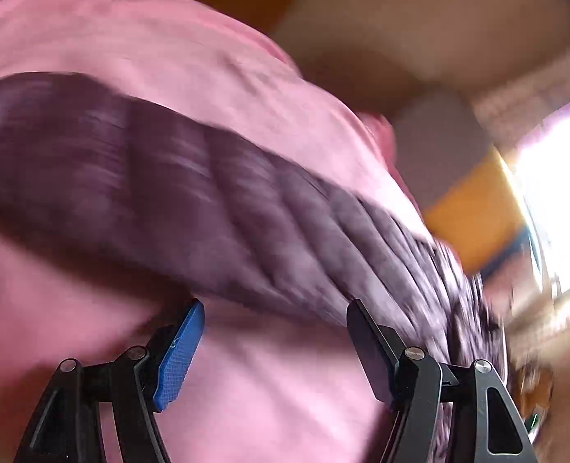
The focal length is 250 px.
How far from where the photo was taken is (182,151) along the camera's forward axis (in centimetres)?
14.9

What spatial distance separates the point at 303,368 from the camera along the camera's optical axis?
0.12 meters

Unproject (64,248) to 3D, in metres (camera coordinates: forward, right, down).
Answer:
(0.082, -0.098, 0.007)

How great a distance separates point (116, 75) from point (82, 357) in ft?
0.69

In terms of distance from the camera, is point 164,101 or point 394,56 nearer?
point 164,101

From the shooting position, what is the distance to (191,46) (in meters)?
0.25

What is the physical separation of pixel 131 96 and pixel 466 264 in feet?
4.02

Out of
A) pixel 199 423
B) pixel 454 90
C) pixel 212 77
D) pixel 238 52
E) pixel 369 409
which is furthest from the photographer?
pixel 454 90

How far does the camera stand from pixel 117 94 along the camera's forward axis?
14.2 cm

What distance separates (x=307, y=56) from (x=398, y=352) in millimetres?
1369

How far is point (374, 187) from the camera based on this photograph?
1.003ft

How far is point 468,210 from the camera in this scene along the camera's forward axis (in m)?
0.84

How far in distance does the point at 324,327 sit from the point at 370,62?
1.25 metres

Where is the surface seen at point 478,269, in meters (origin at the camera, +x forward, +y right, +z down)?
(0.902, 0.884, 0.164)

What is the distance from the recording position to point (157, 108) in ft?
0.52

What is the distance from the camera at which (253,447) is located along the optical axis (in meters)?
0.08

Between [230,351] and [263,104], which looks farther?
[263,104]
